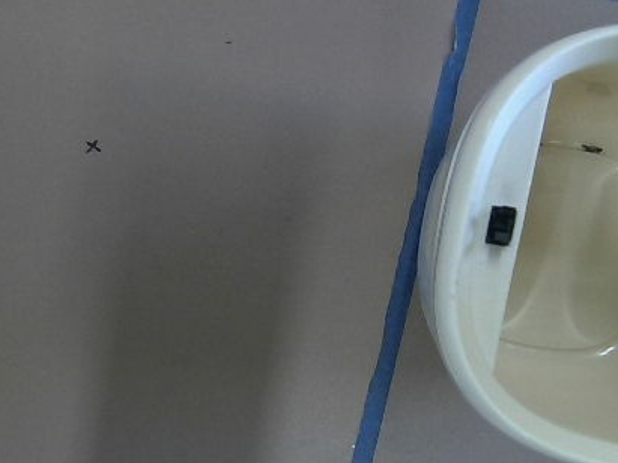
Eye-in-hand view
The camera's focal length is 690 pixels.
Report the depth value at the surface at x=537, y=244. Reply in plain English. The depth is 0.331m.
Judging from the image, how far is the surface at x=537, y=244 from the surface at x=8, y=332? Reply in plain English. My estimate is 0.268m.
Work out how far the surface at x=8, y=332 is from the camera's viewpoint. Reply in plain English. 0.355m from the camera.
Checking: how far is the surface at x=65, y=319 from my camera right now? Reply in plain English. Approximately 0.352m.
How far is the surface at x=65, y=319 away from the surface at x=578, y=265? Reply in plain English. Straight line: 0.254m.
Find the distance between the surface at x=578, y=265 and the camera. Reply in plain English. Close to 0.330m.
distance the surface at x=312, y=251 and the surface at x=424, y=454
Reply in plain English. Straight line: 0.115m.
